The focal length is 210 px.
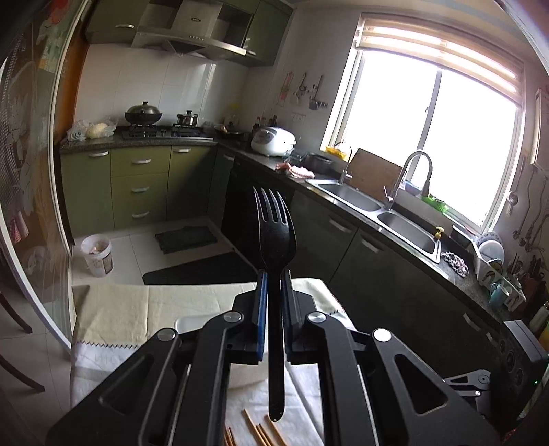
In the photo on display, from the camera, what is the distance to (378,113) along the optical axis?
1.284m

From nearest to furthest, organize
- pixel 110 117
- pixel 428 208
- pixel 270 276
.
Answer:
pixel 270 276 < pixel 428 208 < pixel 110 117

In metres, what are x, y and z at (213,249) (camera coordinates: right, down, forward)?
(-0.479, 0.201, 1.671)

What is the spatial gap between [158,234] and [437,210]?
209.0 cm

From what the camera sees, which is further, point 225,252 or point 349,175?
point 225,252

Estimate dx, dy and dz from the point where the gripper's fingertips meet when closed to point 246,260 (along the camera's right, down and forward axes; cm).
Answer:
(-20.2, 23.8, 147.8)

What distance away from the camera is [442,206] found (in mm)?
1008

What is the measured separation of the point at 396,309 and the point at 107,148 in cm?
190.1

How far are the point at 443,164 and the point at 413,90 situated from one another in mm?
587

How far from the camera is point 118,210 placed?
130.5cm

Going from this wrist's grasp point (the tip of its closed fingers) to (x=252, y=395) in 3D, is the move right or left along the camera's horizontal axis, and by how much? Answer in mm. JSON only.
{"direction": "left", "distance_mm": 33}

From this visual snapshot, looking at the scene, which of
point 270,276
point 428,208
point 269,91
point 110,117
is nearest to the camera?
point 270,276

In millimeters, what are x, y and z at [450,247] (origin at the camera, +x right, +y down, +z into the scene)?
(1012, 129, 882)

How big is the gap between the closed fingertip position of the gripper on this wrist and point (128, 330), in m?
0.346

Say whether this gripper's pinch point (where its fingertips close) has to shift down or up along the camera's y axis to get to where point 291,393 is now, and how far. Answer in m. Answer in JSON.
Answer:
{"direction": "down", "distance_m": 0.254}

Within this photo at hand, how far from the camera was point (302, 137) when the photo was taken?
65.57 inches

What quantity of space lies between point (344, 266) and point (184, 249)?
1.217 meters

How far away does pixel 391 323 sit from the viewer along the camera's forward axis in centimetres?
79.7

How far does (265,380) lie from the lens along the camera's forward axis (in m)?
0.290

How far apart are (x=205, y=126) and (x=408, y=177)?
188.2 cm

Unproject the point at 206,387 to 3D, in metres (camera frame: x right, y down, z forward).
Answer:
(-0.017, 0.042, 0.041)

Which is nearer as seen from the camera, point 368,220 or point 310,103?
point 368,220

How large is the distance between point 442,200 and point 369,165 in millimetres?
567

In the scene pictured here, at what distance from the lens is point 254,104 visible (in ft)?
6.161

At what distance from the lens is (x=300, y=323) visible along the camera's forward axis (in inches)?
3.03

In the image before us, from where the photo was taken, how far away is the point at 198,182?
5.520 feet
